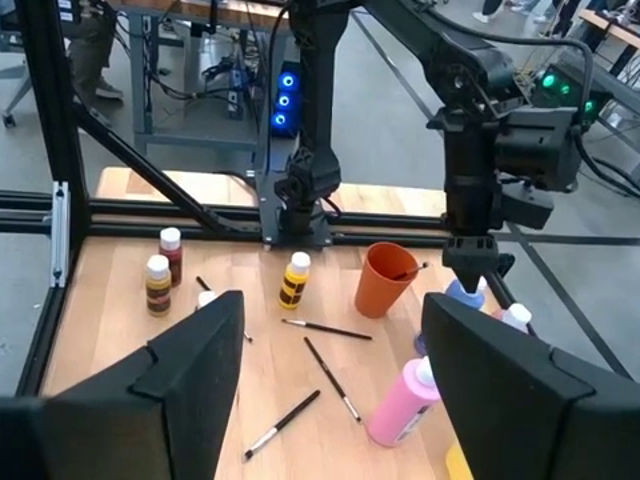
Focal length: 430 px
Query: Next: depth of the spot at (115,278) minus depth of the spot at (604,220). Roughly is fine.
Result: Close to -2.2 meters.
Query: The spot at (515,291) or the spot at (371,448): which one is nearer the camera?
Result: It's the spot at (371,448).
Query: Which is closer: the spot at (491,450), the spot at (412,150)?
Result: The spot at (491,450).
